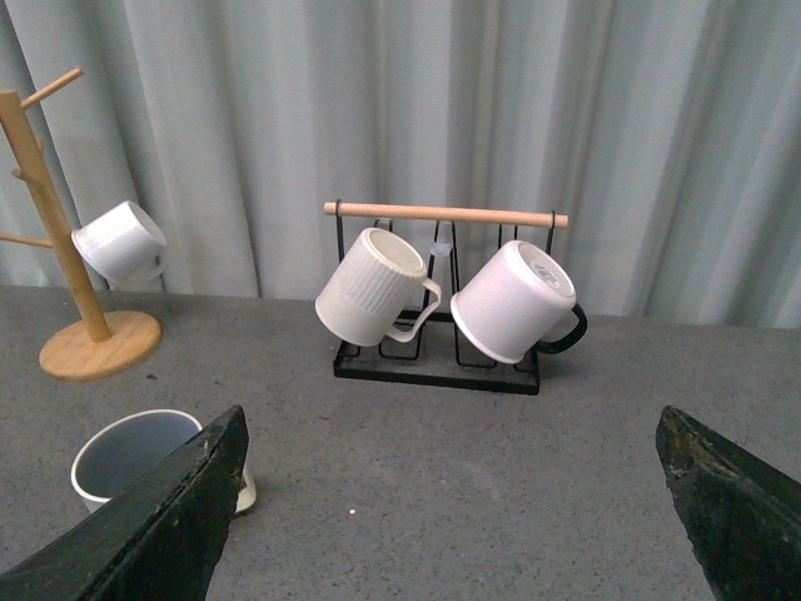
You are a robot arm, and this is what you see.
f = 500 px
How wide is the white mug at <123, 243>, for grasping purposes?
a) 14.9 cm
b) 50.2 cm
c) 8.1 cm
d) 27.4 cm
c
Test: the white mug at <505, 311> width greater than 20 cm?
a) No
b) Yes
a
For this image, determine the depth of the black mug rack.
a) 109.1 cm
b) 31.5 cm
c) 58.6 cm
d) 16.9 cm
c
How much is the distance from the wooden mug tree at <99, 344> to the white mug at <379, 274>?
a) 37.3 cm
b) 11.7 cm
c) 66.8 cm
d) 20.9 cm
a
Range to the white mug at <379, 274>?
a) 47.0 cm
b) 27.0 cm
a
